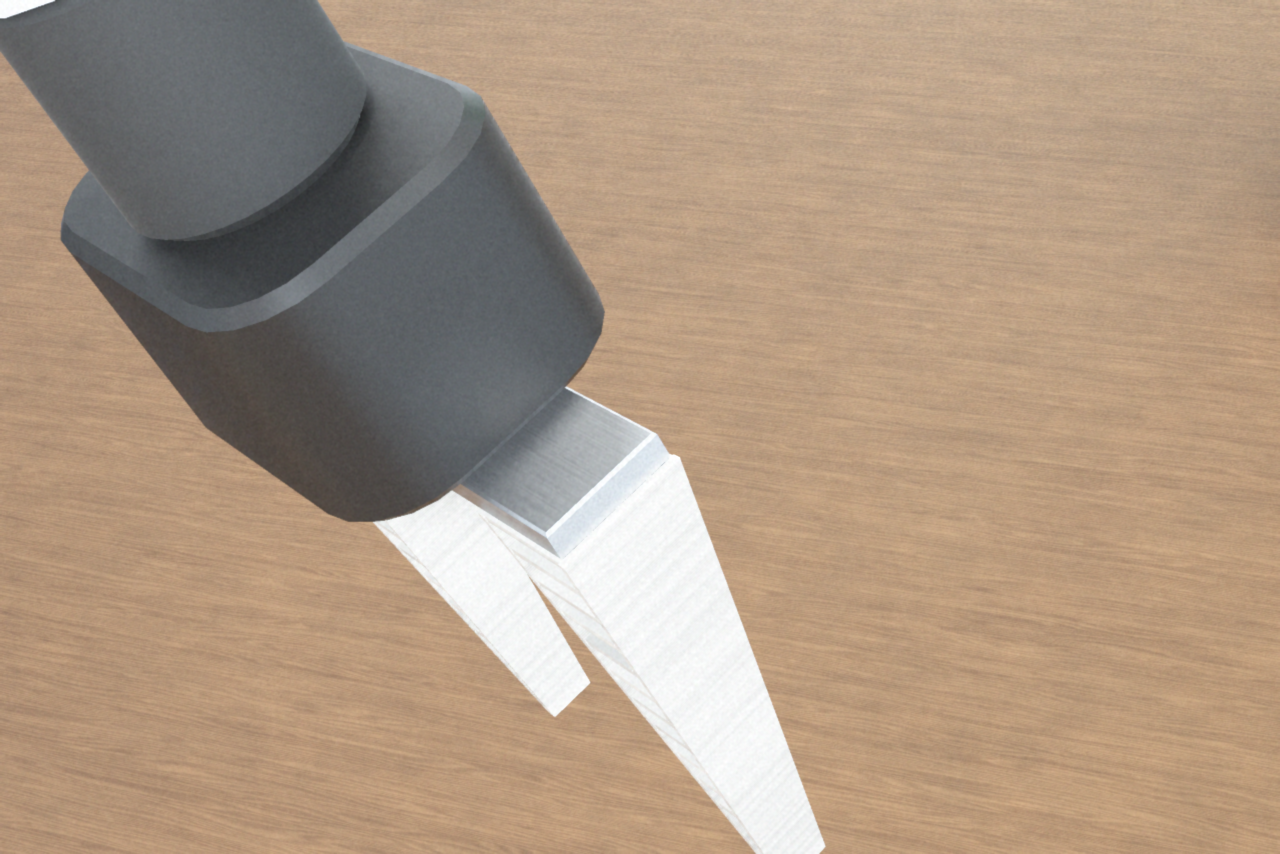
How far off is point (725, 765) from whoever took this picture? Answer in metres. 0.397 m
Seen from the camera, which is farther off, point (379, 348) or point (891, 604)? Point (891, 604)
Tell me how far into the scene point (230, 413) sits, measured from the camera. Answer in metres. 0.368 m
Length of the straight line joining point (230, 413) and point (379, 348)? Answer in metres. 0.040 m
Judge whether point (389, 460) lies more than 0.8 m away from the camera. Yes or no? No
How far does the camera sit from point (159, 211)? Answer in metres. 0.346 m
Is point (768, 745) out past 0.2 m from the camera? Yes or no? Yes
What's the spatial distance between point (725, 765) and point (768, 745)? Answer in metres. 0.010 m
